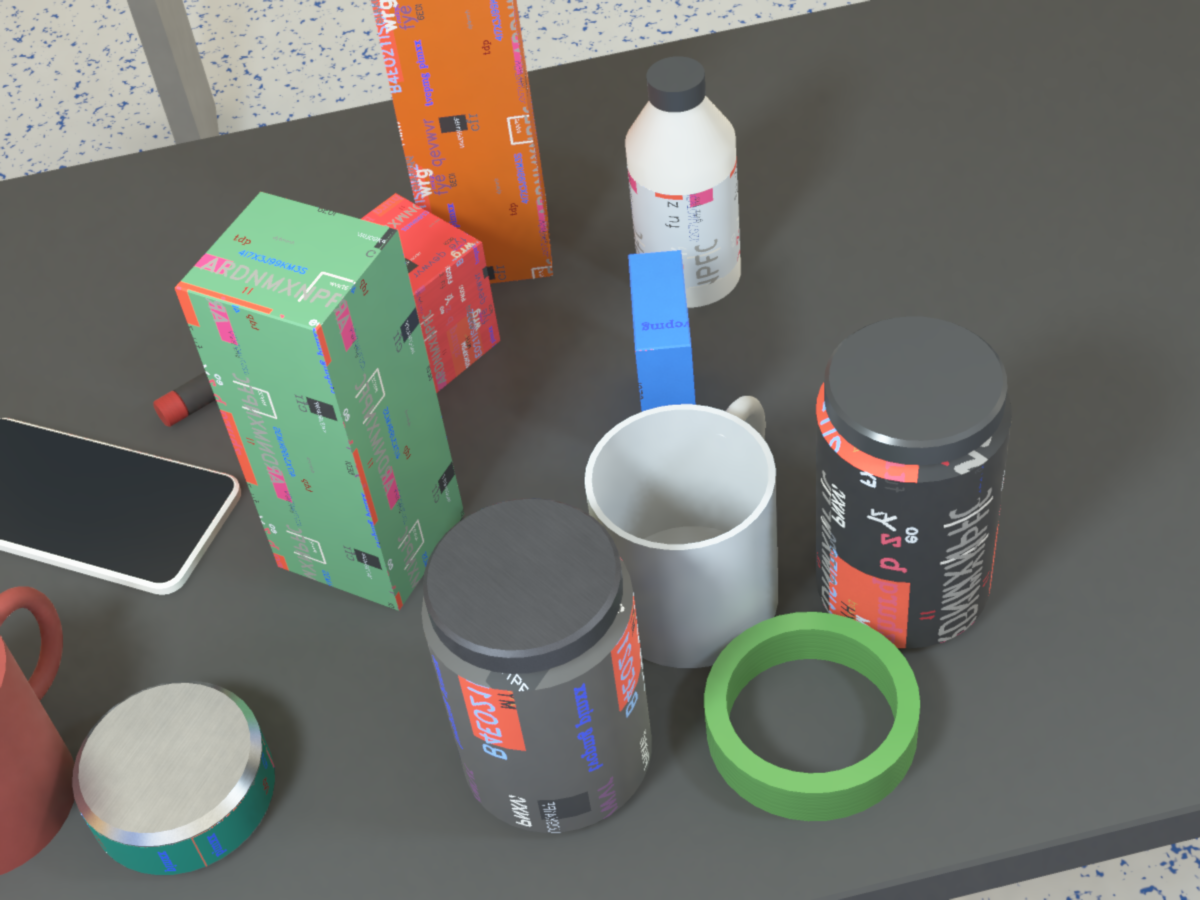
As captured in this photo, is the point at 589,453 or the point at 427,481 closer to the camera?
the point at 427,481

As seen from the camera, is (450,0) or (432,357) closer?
(450,0)

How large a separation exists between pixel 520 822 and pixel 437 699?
0.09 m

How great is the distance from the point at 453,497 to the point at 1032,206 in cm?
38.7

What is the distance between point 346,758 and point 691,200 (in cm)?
34.1

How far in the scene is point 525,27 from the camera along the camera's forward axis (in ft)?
8.31

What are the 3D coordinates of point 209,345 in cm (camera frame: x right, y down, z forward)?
(-17.0, -4.6, 76.9)

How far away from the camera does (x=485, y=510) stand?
727mm

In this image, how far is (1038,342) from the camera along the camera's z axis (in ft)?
3.12

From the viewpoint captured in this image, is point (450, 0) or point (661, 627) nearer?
point (661, 627)

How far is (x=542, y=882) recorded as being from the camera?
0.77 m

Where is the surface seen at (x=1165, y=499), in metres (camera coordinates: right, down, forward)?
(0.279, 0.024, 0.872)

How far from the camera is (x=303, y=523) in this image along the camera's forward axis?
2.782 ft

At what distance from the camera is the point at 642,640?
826 millimetres

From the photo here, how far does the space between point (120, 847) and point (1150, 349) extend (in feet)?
1.89

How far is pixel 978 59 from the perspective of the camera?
1116mm

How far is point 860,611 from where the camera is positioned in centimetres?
81.2
